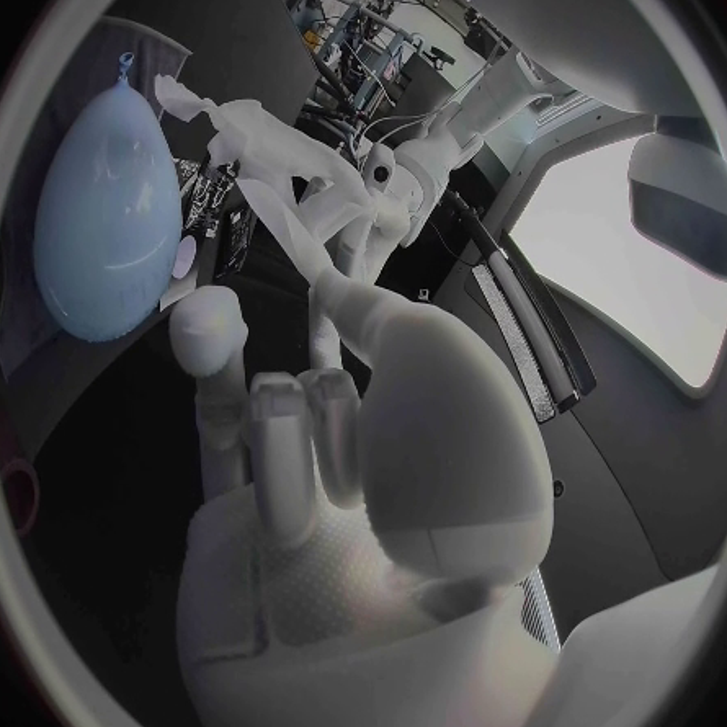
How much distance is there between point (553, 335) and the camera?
1.129ft

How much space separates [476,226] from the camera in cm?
52.1

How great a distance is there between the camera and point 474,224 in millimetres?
526

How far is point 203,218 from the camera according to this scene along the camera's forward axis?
369 mm

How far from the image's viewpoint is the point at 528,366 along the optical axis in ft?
1.24

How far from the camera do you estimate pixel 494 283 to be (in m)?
0.47

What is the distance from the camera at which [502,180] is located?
205.4 cm

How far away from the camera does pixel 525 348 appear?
1.283 ft
